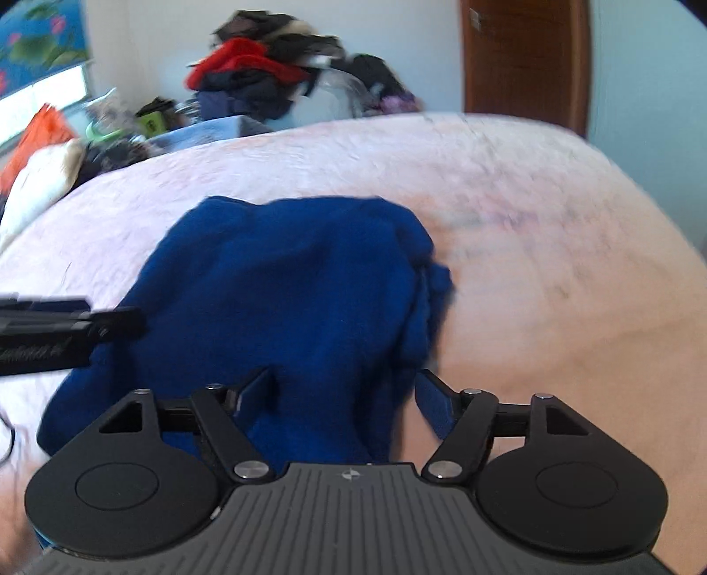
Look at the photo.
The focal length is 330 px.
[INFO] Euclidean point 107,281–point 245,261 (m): 0.208
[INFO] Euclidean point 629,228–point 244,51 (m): 1.801
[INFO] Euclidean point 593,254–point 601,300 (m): 0.056
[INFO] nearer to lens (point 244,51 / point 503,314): point 503,314
